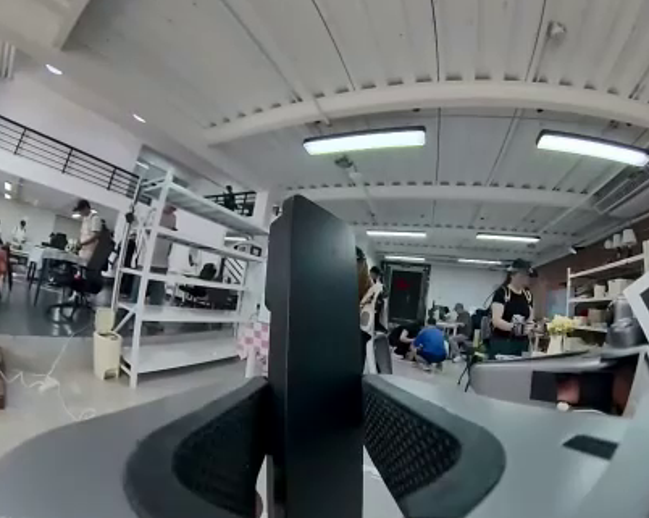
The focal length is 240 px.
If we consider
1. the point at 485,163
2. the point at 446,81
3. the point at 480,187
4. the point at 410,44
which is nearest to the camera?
the point at 410,44

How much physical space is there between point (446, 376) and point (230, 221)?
3.91 m

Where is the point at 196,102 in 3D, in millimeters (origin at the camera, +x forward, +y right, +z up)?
(2164, -1365, 1706)

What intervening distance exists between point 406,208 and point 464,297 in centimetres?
255.9

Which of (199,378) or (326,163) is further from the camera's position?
(326,163)

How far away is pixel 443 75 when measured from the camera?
155.8 centimetres

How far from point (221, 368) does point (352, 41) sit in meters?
3.40

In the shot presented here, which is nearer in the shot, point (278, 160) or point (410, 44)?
point (410, 44)

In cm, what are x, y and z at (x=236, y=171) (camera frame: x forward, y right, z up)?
(332.2, -128.1, 128.8)

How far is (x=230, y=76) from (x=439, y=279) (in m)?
5.51

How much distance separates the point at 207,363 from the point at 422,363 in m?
3.46

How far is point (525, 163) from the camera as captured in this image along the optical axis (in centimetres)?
238.9

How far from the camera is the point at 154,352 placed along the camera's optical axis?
2069 mm

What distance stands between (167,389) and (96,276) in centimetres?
170.2

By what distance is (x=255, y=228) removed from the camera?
3.16 m

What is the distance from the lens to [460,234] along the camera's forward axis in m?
4.72

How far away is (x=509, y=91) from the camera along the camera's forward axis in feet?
4.57

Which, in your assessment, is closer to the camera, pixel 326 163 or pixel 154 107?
pixel 154 107

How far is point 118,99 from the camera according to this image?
5.392 feet

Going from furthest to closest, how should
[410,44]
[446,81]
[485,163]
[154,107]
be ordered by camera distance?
[485,163]
[154,107]
[446,81]
[410,44]

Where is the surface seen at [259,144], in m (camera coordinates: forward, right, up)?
(2.944, -0.844, 1.508)

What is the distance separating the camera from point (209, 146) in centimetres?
277.7

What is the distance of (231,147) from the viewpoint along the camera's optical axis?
303.5 centimetres
